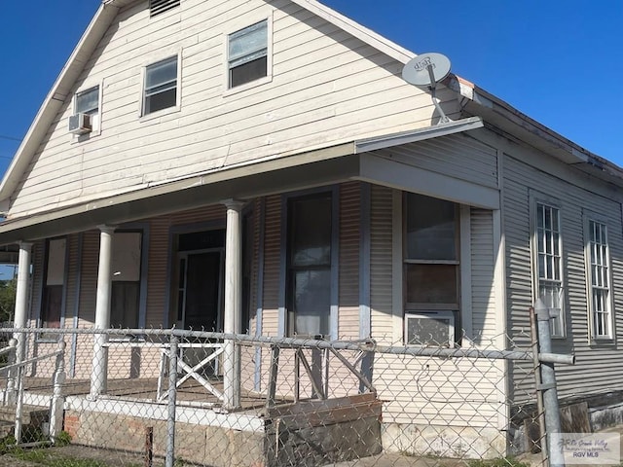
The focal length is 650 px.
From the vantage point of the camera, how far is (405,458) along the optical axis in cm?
717

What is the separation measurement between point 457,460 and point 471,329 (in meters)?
1.57

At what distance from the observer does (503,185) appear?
8.32 m

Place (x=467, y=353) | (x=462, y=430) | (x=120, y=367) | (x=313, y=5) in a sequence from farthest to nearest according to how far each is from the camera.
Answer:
(x=120, y=367)
(x=313, y=5)
(x=462, y=430)
(x=467, y=353)

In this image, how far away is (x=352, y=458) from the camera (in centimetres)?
711

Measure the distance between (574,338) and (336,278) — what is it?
3.95m

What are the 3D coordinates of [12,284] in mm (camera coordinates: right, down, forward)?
(-15825, 2702, 34156)

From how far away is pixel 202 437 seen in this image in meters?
6.77

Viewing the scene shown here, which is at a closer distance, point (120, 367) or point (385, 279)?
point (385, 279)

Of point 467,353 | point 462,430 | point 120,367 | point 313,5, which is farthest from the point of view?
point 120,367

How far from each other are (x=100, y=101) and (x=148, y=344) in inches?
241

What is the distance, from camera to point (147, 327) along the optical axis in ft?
37.3

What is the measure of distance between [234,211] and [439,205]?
102 inches

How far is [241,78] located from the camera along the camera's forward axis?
9.92 m

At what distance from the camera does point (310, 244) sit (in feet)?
28.7

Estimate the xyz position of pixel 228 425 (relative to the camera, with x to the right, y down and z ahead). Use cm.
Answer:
(-84, 194, 652)

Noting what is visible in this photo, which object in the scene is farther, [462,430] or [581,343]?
[581,343]

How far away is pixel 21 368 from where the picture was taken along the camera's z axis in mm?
8039

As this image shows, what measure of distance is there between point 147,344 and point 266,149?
10.9 feet

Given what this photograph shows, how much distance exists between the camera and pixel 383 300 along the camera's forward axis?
26.2 feet

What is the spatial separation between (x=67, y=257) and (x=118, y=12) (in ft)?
15.6

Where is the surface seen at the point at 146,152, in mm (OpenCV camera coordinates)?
(-2791, -1375, 10930)
